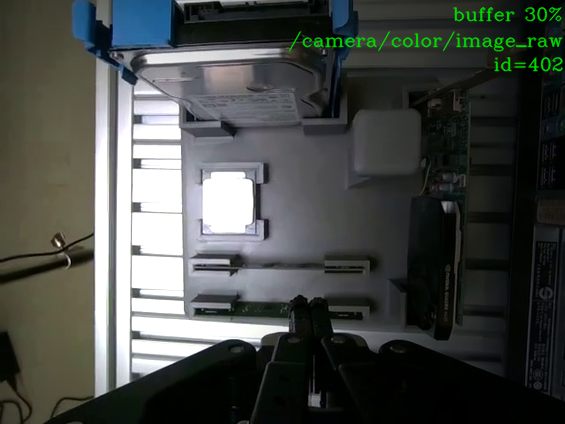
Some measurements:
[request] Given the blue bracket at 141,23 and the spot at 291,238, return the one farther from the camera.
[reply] The spot at 291,238
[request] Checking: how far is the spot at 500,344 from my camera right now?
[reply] Around 11.3 inches
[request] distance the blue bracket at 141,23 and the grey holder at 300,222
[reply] Around 7.3 inches
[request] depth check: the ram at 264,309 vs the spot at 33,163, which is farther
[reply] The spot at 33,163
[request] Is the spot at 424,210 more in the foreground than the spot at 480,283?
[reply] Yes
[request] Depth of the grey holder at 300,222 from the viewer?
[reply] Around 11.4 inches
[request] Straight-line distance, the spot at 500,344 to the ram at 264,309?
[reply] Around 7.9 inches
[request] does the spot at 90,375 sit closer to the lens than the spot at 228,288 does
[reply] No
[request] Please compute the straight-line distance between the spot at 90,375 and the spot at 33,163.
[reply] Around 30.9 inches
